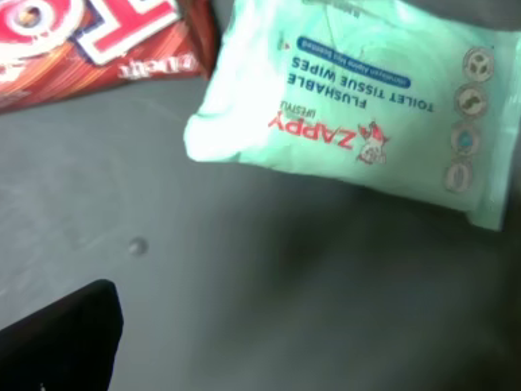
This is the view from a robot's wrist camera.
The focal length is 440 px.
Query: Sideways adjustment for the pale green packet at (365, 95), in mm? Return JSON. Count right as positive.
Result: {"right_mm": 17}
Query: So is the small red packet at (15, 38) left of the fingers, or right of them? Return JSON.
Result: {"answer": "left"}
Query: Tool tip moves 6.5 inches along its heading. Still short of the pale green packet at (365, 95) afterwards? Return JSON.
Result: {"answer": false}
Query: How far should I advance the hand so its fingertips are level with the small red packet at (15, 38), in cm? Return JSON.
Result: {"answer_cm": 7}
